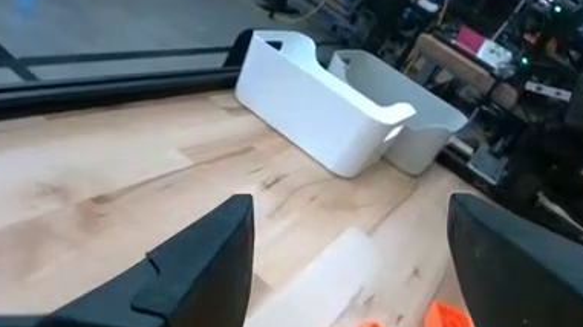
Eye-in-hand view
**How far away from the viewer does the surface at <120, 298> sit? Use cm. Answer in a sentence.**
In this image, the depth of the surface at <120, 298> is roughly 6 centimeters.

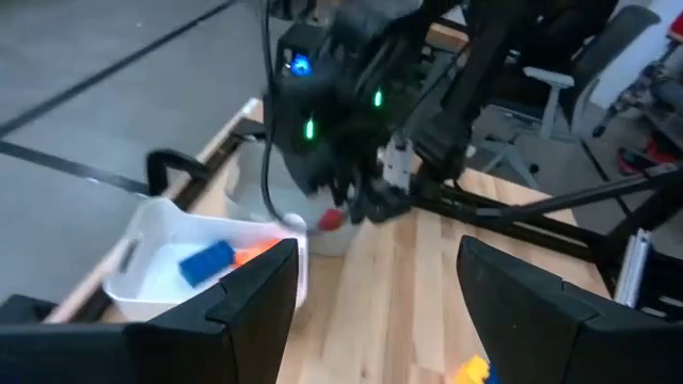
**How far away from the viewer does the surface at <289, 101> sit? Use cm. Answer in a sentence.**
In this image, the depth of the surface at <289, 101> is roughly 30 centimeters.

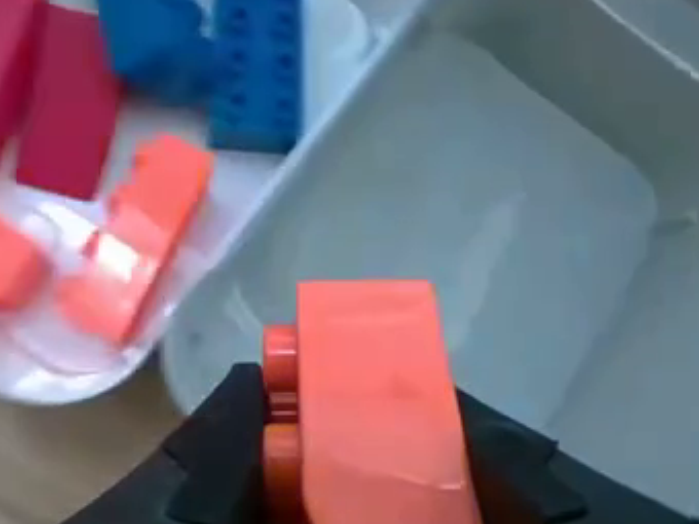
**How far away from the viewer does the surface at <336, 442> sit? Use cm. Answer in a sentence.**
In this image, the depth of the surface at <336, 442> is roughly 8 centimeters.

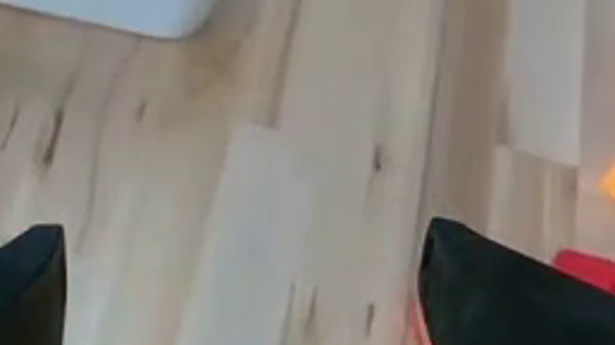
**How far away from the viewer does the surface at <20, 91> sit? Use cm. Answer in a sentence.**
In this image, the depth of the surface at <20, 91> is roughly 35 centimeters.

